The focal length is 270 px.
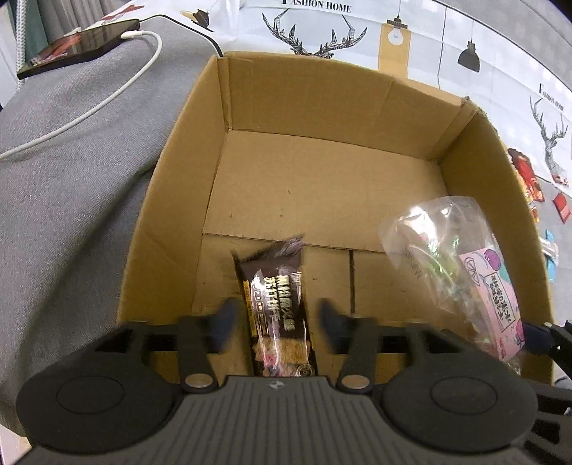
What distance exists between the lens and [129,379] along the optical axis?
0.054 m

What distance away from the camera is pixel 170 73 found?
7.25 inches

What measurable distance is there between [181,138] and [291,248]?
0.390 ft

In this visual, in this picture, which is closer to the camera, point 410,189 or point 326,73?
point 326,73

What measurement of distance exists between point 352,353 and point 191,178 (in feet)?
0.552

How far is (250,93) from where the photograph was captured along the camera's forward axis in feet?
0.774

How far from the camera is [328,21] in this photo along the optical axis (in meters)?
0.359

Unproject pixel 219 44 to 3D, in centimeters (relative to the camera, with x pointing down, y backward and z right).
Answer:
(-22.8, -24.6, -7.0)

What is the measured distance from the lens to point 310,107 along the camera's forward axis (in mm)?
251

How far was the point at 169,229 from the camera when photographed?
159 millimetres

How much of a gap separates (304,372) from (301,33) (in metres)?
0.515

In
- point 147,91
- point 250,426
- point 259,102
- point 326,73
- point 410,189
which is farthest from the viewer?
point 410,189

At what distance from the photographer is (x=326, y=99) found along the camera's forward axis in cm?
23.8

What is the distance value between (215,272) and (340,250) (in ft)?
0.367

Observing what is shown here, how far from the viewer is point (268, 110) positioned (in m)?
0.256

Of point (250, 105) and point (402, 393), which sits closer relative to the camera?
point (402, 393)

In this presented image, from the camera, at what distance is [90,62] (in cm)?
14.6

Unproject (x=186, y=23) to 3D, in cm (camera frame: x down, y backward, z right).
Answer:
(-23.8, -20.9, -10.3)

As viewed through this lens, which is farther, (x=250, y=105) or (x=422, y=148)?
(x=422, y=148)

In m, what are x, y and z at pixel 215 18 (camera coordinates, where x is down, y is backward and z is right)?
(-0.322, -0.282, -0.094)

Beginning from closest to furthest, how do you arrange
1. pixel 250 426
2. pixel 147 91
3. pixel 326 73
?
pixel 250 426
pixel 147 91
pixel 326 73

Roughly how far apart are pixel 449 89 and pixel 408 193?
33.2 cm

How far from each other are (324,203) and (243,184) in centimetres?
8.0
